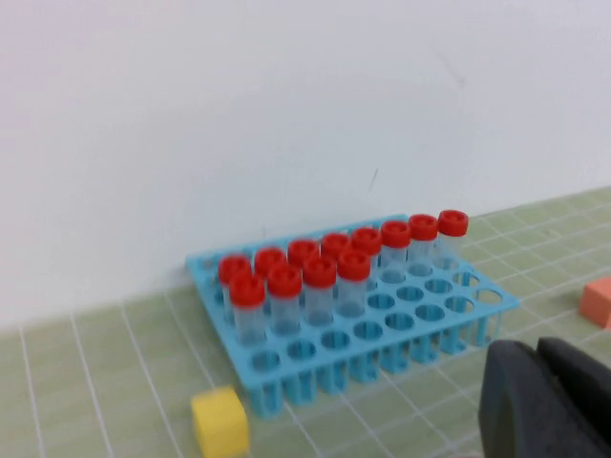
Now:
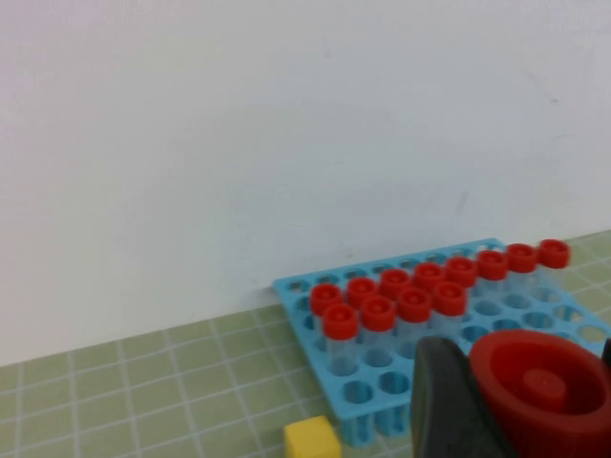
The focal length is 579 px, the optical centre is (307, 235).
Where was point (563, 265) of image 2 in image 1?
[462, 234]
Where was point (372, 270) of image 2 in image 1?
[285, 243]
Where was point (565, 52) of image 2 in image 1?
[462, 32]
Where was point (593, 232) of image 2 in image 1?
[494, 208]
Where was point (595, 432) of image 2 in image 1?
on the gripper
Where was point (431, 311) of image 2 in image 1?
[336, 278]
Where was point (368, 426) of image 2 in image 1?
[277, 395]
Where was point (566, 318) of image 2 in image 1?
[465, 283]
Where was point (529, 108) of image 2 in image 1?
[430, 86]
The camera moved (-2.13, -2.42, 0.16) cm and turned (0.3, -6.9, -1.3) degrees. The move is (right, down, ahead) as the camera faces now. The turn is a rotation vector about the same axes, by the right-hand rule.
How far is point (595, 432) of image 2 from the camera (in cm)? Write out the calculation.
Match in image 1: it moves with the camera, so can't triangulate
Depth ≈ 9.6 cm
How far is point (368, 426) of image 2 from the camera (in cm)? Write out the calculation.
Match in image 1: (277, 395)
Lens distortion: small
Without the rotation = (277, 395) rotated by (-0.3, 6.9, 1.3) degrees = (343, 398)
Disparity in y = 398 - 426 = -28 px
Pixels from centre = 398 - 235 = 163 px
Depth = (focal length × move down - pixels from centre × move ahead) / disparity = (579 × (-2.42) - 163 × 0.16) / (-28) = (-1401.18 - 26.08) / (-28) = -1427.26 / (-28) = 51.0 cm
